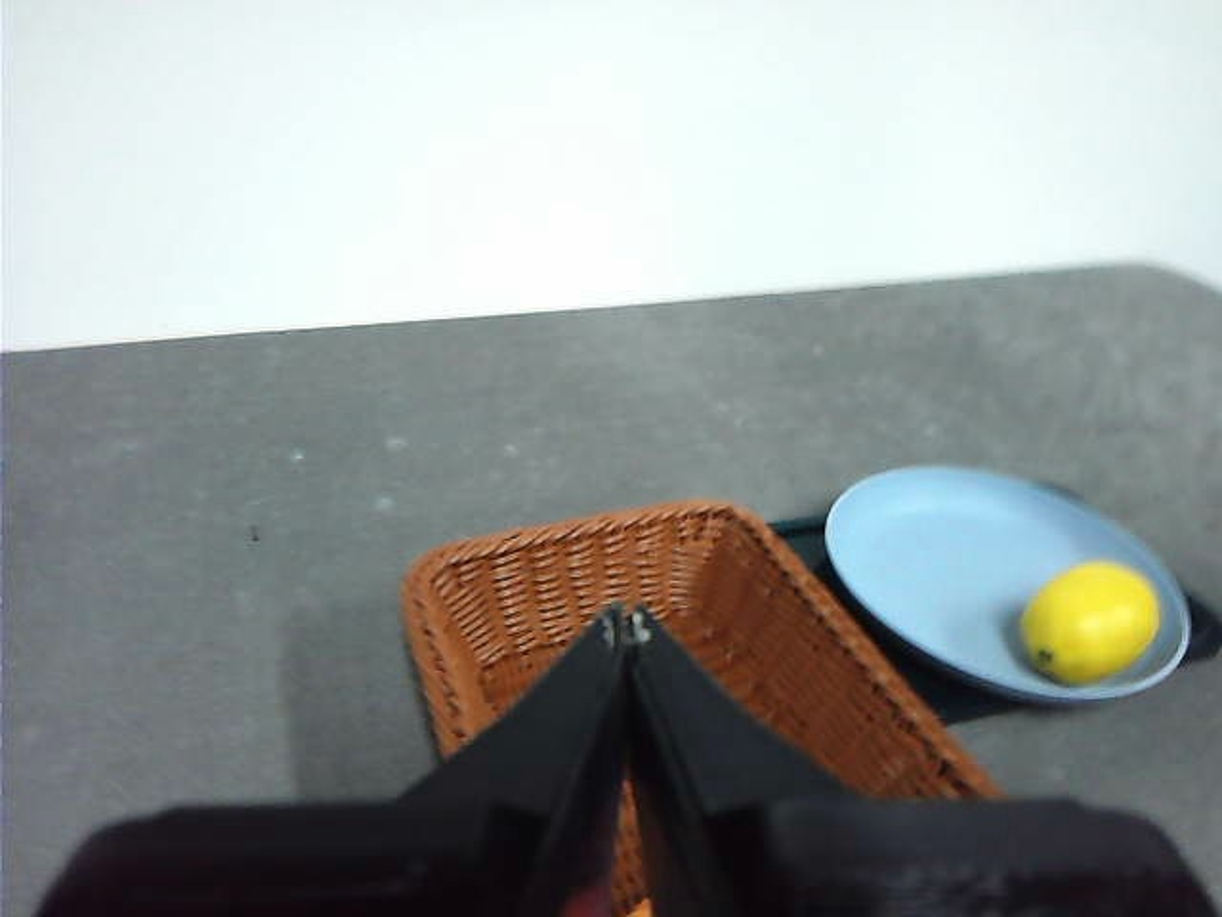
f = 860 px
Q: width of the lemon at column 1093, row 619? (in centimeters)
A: Somewhere near 7.3cm.
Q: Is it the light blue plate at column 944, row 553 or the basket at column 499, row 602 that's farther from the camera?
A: That's the light blue plate.
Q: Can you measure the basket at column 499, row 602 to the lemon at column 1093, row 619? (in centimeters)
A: 30.9cm or so.
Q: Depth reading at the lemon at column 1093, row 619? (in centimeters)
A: It's roughly 45.6cm from the lens.
